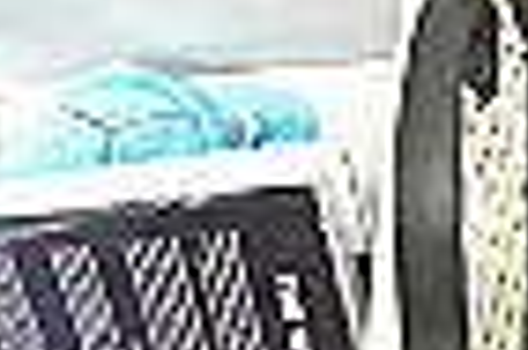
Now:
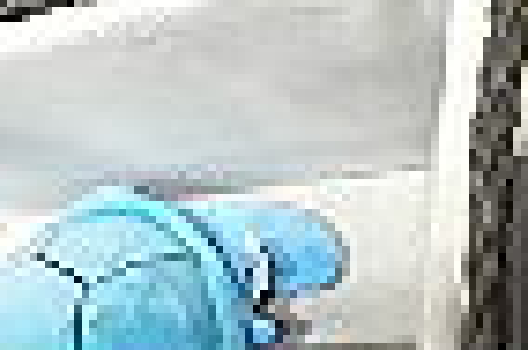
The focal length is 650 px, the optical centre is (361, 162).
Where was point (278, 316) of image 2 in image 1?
hidden
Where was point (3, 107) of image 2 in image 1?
[32, 15]
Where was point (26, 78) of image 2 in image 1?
out of view
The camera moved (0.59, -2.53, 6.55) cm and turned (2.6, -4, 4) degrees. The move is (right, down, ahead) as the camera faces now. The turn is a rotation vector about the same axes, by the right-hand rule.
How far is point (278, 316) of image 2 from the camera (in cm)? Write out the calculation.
Match in image 1: hidden, so can't triangulate
Depth by eye ≈ 30.6 cm
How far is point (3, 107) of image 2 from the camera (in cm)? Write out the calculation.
Match in image 1: (32, 15)
Lens distortion: small
With the camera's turn undone = (32, 15) rotated by (-2.6, 4, -4) degrees = (82, 71)
Parallax in x = 82 - 3 = 79 px
Pixels from centre = 82 - 361 = -279 px
Depth = (focal length * move right - pixels from centre * move ahead) / parallax = (650 * 0.59 - (-279) * 6.55) / 79 = (383.5 - (-1827.45)) / 79 = 2210.95 / 79 = 28.0 cm
